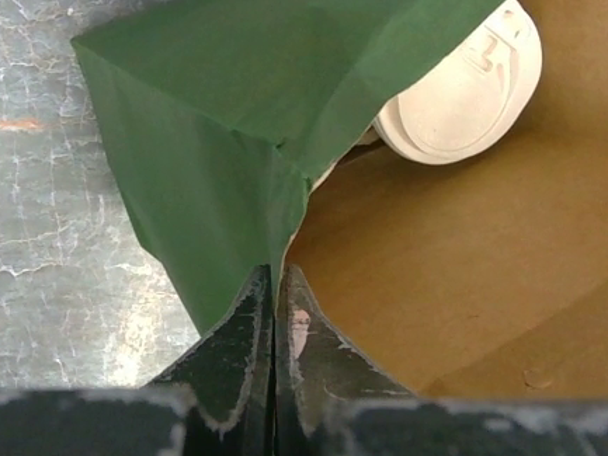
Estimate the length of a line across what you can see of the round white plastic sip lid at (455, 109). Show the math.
Physical span ≈ 7.9 cm
Edges: (403, 155), (539, 38)
Apparent span = √((539 - 403)² + (155 - 38)²) = 179 px
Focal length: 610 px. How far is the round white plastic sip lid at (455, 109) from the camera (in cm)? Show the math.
Distance from the camera = focal length · physical span / apparent span = 610 · 7.9 / 179 = 26.9 cm
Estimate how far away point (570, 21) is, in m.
0.271
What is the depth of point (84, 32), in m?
0.328
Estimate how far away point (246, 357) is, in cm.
9.0
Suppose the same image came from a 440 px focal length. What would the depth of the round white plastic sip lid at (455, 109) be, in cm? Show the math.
Distance from the camera = focal length · physical span / apparent span = 440 · 7.9 / 179 = 19.4 cm
